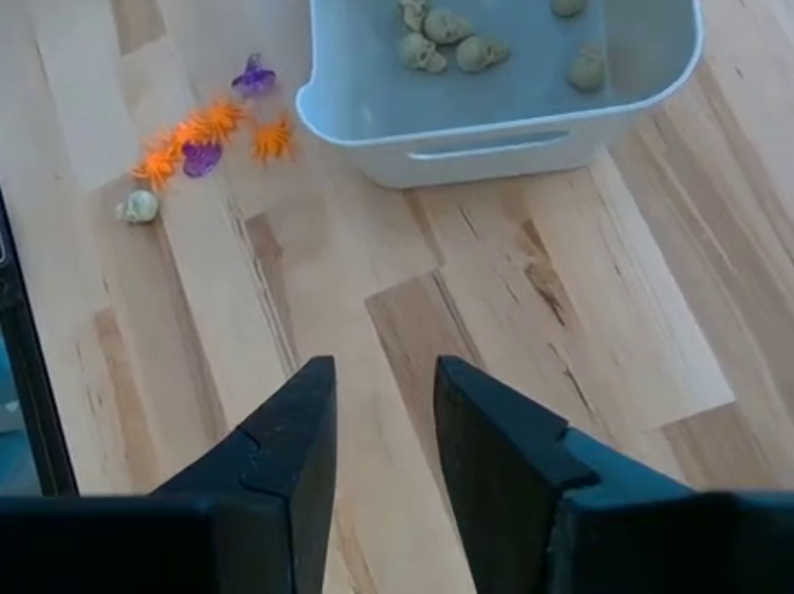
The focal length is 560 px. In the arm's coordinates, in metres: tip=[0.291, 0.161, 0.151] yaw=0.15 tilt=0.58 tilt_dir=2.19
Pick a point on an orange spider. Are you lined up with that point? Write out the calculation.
Orange spider: at (273, 135)
Where the gripper would land: (461, 372)
Offset right in the image: about -0.093 m
Offset up in the image: about 0.124 m
Image right, in the arm's axes = (cos(yaw), sin(yaw)) = (cos(0.15), sin(0.15)) = (0.989, 0.149)
Image up, in the arm's axes = (-sin(yaw), cos(yaw)) = (-0.149, 0.989)
Move = offset right * image right + offset up * image up = -0.093 * (0.989, 0.149) + 0.124 * (-0.149, 0.989) = (-0.110, 0.109) m
New position = tip + move = (0.291, 0.161) + (-0.110, 0.109) = (0.181, 0.270) m
Length of the move = sqrt((-0.110)^2 + 0.109^2) = 0.155 m
Lined up (within 0.02 m)? 0.155 >= 0.02, so no
